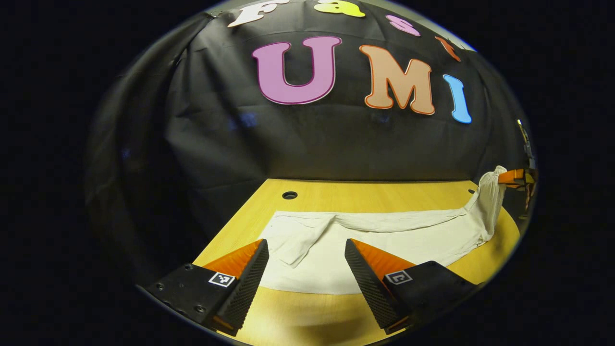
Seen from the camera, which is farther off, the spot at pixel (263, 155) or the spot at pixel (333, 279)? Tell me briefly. The spot at pixel (263, 155), it's more distant.
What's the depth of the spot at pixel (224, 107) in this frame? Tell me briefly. That's 46.6 centimetres.
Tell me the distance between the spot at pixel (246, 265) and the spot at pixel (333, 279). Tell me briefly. I'd say 18.7 centimetres.
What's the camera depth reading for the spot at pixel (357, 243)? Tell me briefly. Somewhere near 12.4 centimetres.
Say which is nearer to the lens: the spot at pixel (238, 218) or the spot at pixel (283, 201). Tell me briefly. I'd say the spot at pixel (238, 218).
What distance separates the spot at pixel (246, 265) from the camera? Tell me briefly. Close to 8.6 centimetres.
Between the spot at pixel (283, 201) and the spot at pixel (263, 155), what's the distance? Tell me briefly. That's roughly 22.9 centimetres.
